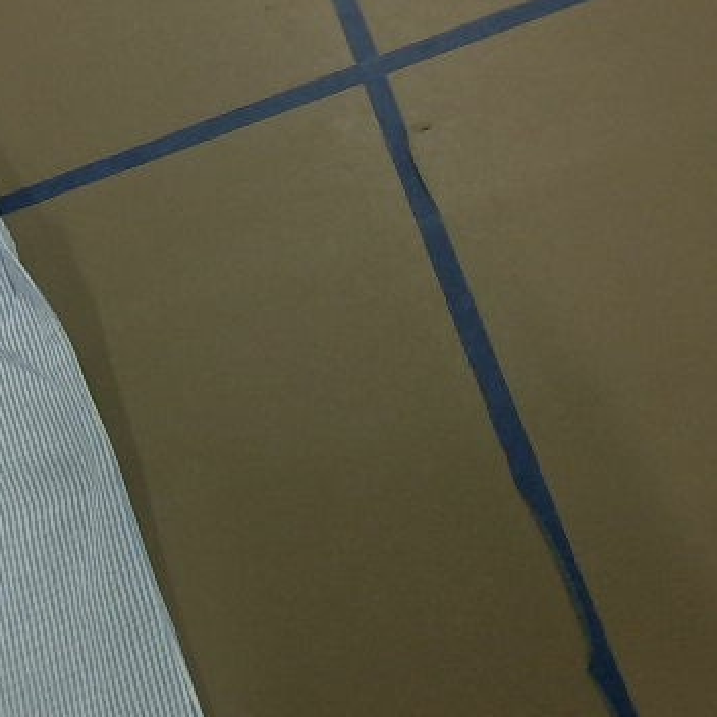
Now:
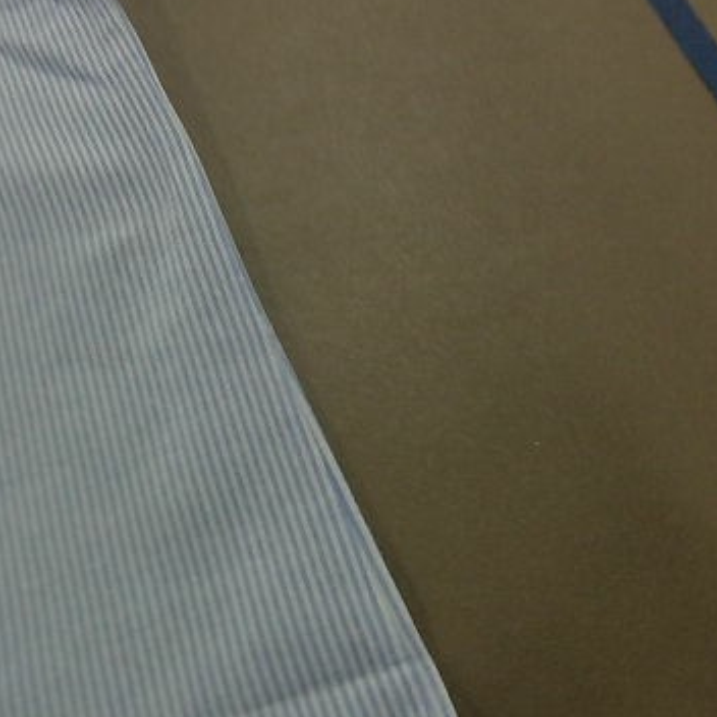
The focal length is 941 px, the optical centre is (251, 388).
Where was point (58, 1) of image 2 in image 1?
[16, 297]
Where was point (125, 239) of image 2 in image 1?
[64, 515]
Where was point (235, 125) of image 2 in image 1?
[143, 417]
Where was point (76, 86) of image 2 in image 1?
[30, 378]
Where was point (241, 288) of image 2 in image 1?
[141, 565]
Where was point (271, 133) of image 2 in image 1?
[168, 425]
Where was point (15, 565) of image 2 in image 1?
out of view
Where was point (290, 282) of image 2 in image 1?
[176, 555]
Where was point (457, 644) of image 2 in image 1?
out of view
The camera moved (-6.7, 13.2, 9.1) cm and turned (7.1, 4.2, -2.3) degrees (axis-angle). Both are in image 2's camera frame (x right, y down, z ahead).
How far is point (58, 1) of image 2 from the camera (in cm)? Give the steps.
Same point in image 1: (16, 297)
Lens distortion: small
Corrected for the turn = (16, 297) rotated by (-7.1, -4.2, 2.3) degrees = (-56, 402)
Parallax in y = 402 − 1 = 401 px
Pixels from centre = 402 − 388 = 14 px
Depth = (focal length × move down − pixels from centre × move ahead) / parallax = (941 × 13.2 − 14 × 9.1) / 401 = (12421.2 − 127.4) / 401 = 12293.8 / 401 = 30.7 cm
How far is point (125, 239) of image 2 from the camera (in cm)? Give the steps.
Same point in image 1: (64, 515)
Lens distortion: small
Corrected for the turn = (64, 515) rotated by (-7.1, -4.2, 2.3) degrees = (-22, 630)
Parallax in y = 630 − 239 = 391 px
Pixels from centre = 630 − 388 = 242 px
Depth = (focal length × move down − pixels from centre × move ahead) / parallax = (941 × 13.2 − 242 × 9.1) / 391 = (12421.2 − 2202.2) / 391 = 10219 / 391 = 26.1 cm
